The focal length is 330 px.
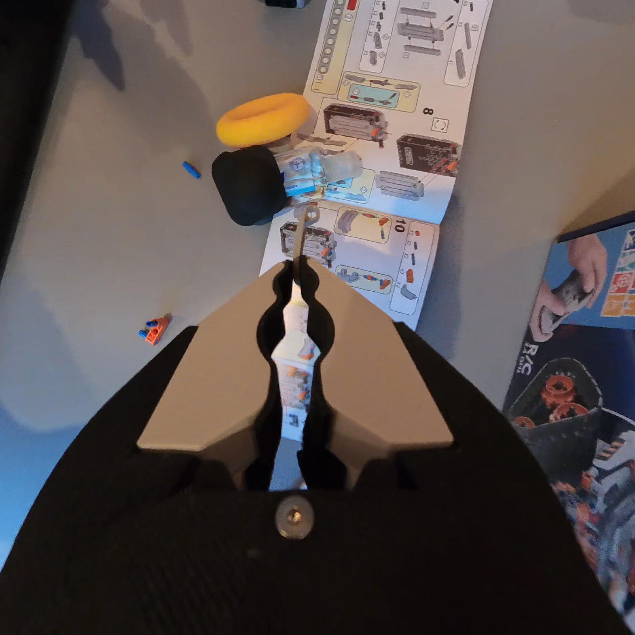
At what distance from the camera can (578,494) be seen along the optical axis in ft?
0.548

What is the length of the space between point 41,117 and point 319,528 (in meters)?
0.367

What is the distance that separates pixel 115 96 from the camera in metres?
0.248

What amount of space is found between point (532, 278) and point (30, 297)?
15.78 inches

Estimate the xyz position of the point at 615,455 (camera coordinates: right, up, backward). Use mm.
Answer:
(126, -57, -154)

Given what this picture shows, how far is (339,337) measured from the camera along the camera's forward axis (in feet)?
0.301

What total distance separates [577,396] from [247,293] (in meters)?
0.181

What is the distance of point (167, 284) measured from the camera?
257 millimetres

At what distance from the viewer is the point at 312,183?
22.0 cm

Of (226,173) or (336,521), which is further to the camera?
(226,173)

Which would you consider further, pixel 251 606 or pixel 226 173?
pixel 226 173

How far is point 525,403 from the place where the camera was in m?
0.225

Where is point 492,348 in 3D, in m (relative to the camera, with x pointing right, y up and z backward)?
(0.127, -0.021, -0.251)

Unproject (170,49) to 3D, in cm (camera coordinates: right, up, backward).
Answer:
(-12.4, 22.4, -24.4)

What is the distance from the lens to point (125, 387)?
0.076 meters

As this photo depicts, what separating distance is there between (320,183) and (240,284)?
98 mm

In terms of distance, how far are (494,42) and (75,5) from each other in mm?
346

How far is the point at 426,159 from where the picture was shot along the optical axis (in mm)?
229

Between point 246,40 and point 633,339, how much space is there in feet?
1.052

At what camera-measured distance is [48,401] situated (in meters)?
0.266
